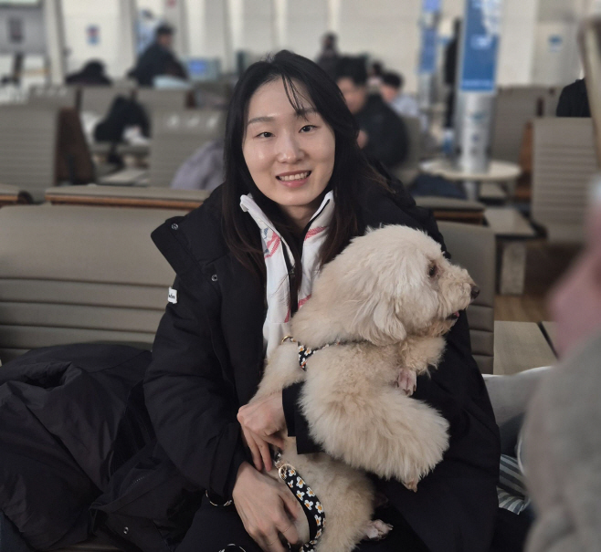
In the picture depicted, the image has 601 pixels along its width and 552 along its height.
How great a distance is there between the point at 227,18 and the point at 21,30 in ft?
18.4

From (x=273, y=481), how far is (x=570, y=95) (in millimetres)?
1063

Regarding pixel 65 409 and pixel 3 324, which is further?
pixel 3 324

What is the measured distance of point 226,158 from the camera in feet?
5.49

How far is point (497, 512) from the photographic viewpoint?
4.70ft

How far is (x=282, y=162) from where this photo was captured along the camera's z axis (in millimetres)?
1534

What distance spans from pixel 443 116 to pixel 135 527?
36.2ft

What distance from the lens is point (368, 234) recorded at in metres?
1.48

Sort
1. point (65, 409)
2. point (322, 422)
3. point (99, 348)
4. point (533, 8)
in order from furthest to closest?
1. point (533, 8)
2. point (99, 348)
3. point (65, 409)
4. point (322, 422)

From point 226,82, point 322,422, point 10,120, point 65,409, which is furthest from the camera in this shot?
point 226,82

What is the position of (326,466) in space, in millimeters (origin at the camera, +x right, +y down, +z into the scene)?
(61, 447, 1392)

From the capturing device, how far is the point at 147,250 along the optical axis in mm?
2055

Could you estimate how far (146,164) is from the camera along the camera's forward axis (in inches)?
265

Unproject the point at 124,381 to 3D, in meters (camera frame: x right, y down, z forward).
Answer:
(-0.53, 0.32, 1.80)

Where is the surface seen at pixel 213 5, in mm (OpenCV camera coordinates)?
(-2450, -7619, 16703)

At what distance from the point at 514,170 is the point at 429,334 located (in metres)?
4.43

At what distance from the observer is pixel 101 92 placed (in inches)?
304

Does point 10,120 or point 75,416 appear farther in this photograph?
point 10,120

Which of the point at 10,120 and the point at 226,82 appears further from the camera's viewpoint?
the point at 226,82

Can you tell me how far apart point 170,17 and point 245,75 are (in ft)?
53.7

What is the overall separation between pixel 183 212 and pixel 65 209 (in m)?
0.43

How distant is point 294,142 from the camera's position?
1535 millimetres

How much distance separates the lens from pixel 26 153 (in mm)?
4312
